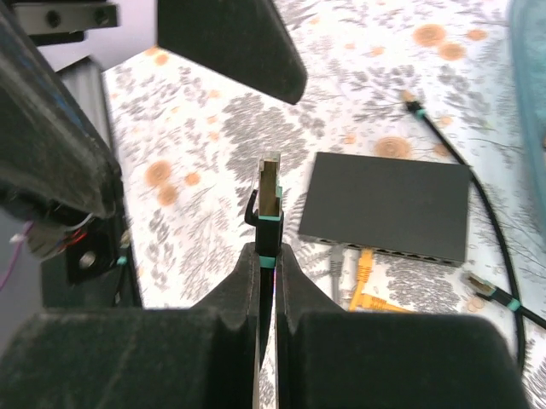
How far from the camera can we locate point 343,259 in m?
0.336

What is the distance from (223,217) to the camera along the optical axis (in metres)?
0.406

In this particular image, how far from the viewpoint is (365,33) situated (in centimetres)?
46.3

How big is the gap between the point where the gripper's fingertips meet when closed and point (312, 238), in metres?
0.207

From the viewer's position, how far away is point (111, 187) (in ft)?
0.208

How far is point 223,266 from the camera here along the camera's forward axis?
0.381m

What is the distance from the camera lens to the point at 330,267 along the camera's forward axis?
350 millimetres

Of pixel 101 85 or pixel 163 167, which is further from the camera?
pixel 101 85

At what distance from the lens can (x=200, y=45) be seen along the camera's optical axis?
14.1 cm

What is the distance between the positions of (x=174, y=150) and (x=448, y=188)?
0.345 m

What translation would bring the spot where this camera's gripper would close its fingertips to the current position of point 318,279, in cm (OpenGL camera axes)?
(4.9, -5.6, -20.0)

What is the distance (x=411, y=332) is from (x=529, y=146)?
1.035ft

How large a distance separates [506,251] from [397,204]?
107mm

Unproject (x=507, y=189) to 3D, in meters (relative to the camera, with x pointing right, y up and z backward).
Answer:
(0.237, 0.019, -0.336)

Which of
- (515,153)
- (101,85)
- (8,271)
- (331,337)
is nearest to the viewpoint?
(331,337)

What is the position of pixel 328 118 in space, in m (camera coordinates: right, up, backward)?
(0.069, 0.114, -0.424)

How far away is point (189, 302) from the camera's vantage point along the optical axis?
1.229 feet

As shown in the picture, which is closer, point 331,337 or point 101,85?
point 331,337

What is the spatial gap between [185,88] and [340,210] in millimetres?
321

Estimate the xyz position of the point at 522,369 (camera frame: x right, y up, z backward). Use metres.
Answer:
(0.209, -0.135, -0.278)

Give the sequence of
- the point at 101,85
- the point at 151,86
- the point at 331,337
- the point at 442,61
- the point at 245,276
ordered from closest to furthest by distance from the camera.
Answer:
1. the point at 331,337
2. the point at 245,276
3. the point at 442,61
4. the point at 151,86
5. the point at 101,85

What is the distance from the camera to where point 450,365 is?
0.031 m

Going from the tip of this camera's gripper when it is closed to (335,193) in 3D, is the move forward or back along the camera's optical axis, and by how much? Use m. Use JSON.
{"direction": "forward", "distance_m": 0.205}

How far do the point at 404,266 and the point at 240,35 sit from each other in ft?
0.912

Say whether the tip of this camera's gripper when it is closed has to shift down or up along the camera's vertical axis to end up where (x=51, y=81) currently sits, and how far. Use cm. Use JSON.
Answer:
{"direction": "up", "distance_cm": 4.2}

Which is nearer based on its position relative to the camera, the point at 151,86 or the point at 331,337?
the point at 331,337

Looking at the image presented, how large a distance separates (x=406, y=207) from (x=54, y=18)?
305 mm
